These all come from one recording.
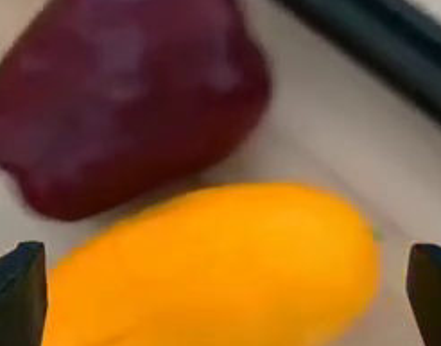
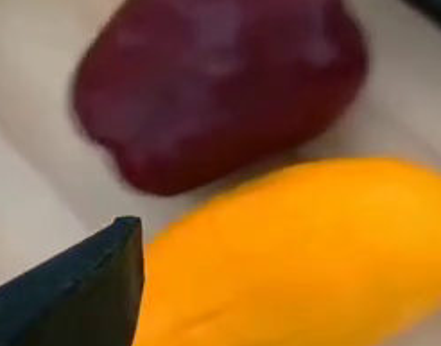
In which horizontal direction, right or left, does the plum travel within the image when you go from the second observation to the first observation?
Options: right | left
left

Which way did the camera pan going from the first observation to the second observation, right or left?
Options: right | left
left

